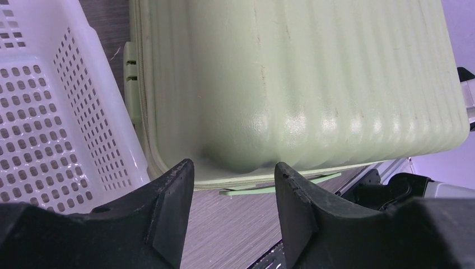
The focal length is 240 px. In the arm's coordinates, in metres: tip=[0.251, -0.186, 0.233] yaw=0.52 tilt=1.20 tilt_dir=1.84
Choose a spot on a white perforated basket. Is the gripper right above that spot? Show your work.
White perforated basket: pixel (73, 163)
Where the gripper would land: (233, 165)
Error right in the picture: about -0.092 m
Error up in the picture: about 0.019 m
Picture right, in the arm's axes = (cos(yaw), sin(yaw)) = (cos(0.52), sin(0.52)) = (0.868, 0.497)
Picture up, in the arm's axes = (-sin(yaw), cos(yaw)) = (-0.497, 0.868)
Move = error right * picture right + error up * picture up = -0.092 * (0.868, 0.497) + 0.019 * (-0.497, 0.868) = (-0.089, -0.029) m
Goal = tip + move = (0.251, -0.186) + (-0.089, -0.029) = (0.162, -0.215) m
Length of the move = sqrt((-0.089)^2 + (-0.029)^2) = 0.094 m
Lined up (within 0.02 m)? 0.094 >= 0.02, so no
